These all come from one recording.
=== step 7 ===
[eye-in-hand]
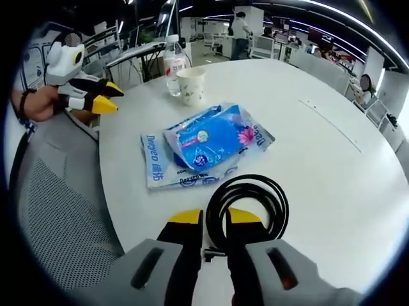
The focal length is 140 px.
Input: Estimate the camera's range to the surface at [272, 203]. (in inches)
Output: approx. 6.4 inches
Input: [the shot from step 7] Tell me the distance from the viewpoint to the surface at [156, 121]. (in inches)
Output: approx. 11.3 inches
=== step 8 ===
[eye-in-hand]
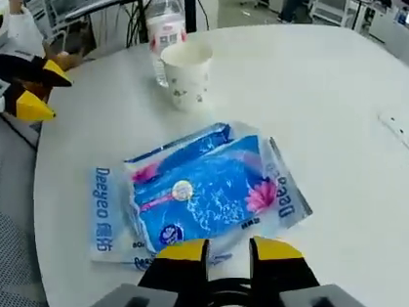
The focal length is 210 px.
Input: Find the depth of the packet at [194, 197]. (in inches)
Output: approx. 7.2 inches
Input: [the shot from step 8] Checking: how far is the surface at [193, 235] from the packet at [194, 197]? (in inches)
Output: approx. 1.3 inches
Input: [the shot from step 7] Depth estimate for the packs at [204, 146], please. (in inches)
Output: approx. 8.1 inches
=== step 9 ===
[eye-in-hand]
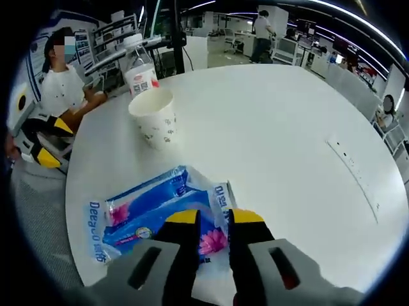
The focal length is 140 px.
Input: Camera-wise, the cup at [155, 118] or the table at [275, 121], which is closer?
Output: the cup
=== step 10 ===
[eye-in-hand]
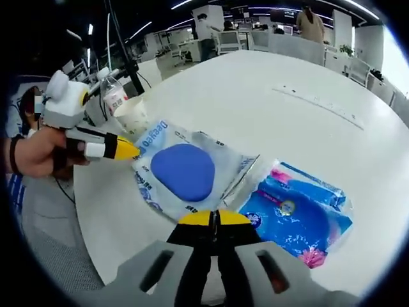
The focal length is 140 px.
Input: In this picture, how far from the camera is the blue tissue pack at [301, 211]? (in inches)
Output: approx. 4.5 inches
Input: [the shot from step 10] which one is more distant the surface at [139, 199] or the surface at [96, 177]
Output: the surface at [96, 177]
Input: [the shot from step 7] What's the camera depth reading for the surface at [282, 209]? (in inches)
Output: approx. 6.0 inches
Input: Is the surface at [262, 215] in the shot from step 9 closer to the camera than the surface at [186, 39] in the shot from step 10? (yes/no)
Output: yes
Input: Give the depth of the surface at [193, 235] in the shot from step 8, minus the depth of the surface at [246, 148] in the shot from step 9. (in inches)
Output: -1.6 inches
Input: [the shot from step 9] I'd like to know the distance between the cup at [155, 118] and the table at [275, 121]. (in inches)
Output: approx. 9.0 inches
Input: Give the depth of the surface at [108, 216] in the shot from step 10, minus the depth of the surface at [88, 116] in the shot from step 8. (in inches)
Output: -5.3 inches
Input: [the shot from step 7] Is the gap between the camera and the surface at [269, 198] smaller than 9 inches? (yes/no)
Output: yes
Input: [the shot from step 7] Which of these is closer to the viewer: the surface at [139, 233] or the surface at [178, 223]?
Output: the surface at [178, 223]
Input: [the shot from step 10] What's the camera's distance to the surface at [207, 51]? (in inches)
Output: approx. 113.4 inches
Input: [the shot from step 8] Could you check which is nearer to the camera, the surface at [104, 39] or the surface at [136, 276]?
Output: the surface at [136, 276]
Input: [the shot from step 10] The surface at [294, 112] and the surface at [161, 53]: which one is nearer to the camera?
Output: the surface at [294, 112]
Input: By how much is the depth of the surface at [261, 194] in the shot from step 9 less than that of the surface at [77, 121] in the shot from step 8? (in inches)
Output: 4.8 inches
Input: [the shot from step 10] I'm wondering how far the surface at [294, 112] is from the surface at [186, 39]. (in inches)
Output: approx. 182.7 inches
